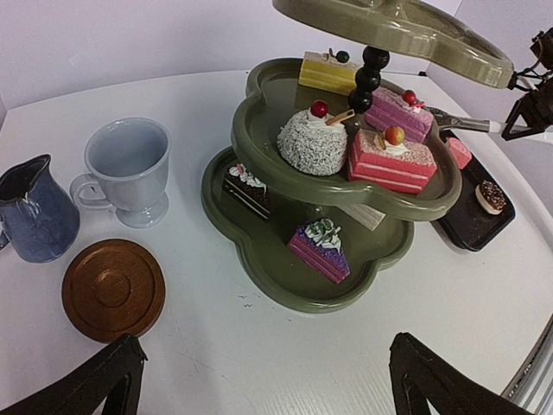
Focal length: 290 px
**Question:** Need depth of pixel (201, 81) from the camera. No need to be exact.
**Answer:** Roughly 51 cm

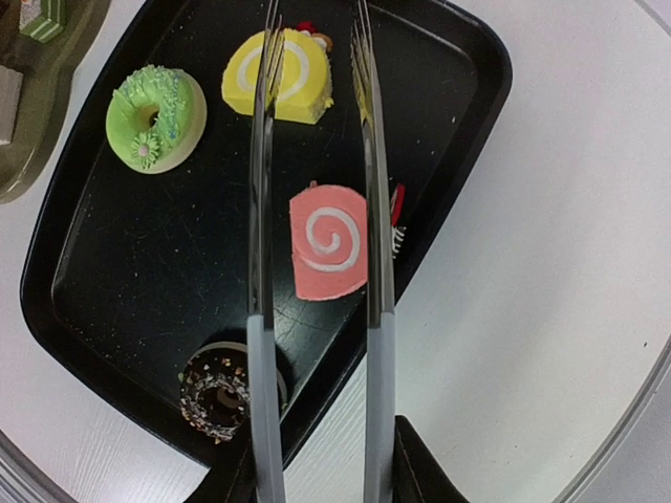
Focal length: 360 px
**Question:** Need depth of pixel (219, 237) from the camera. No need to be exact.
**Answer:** Roughly 22 cm

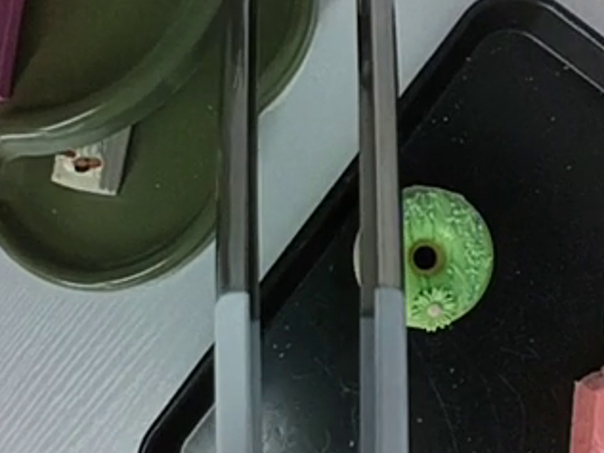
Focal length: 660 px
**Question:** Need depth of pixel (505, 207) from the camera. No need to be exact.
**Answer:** Roughly 34 cm

